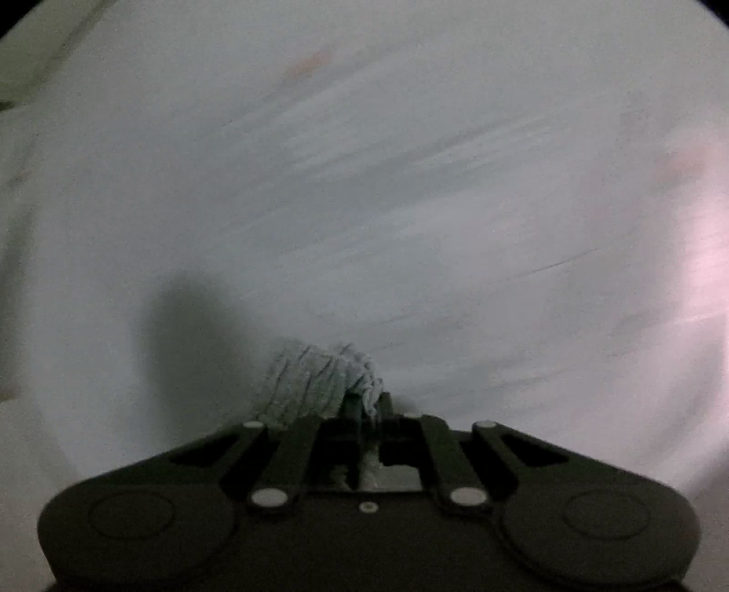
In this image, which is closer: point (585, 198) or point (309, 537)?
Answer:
Point (309, 537)
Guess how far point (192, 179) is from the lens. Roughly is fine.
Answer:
Approx. 194 mm
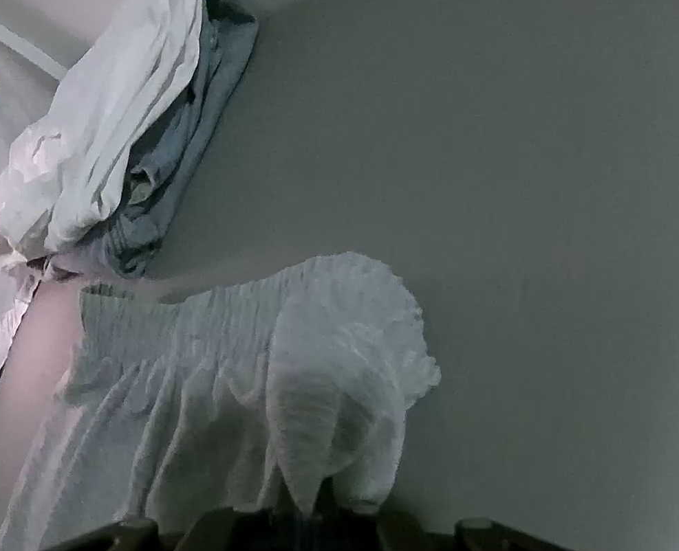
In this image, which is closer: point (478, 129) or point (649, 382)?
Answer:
Point (649, 382)
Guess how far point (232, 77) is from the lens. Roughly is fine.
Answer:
Approx. 455 mm
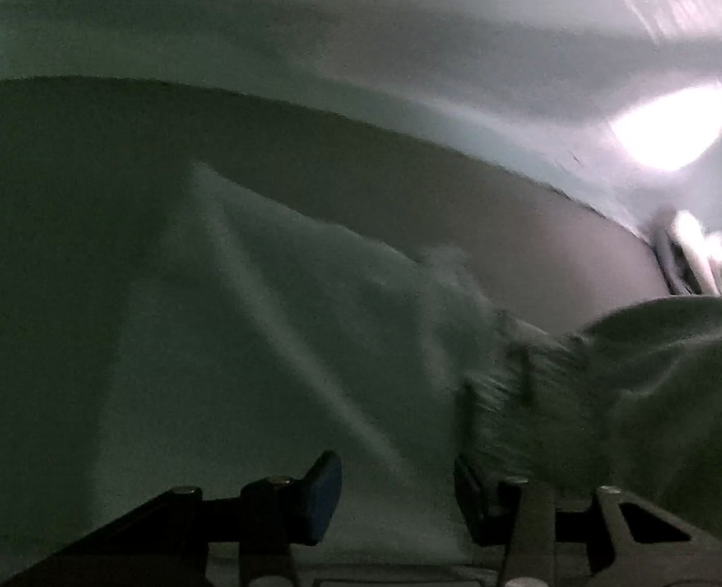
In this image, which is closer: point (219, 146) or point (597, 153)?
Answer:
Point (219, 146)
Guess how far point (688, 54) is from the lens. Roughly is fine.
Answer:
Approx. 320 mm
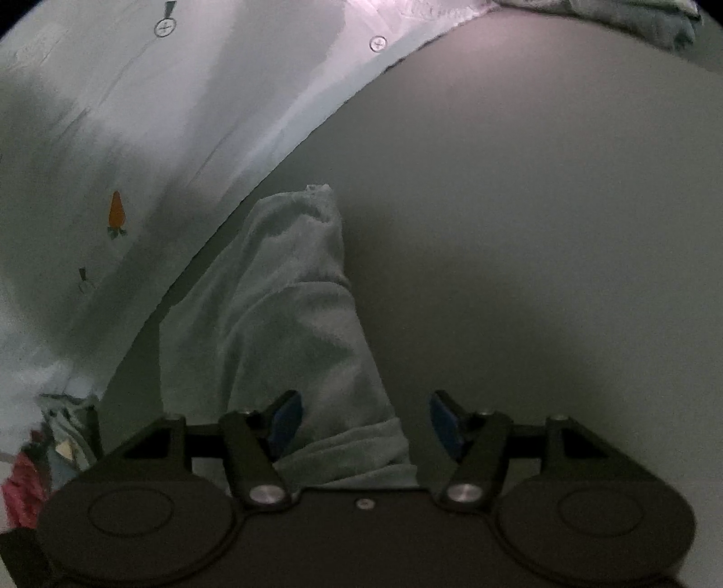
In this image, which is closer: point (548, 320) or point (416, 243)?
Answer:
Point (548, 320)
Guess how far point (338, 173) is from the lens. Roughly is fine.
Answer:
Approx. 368 mm
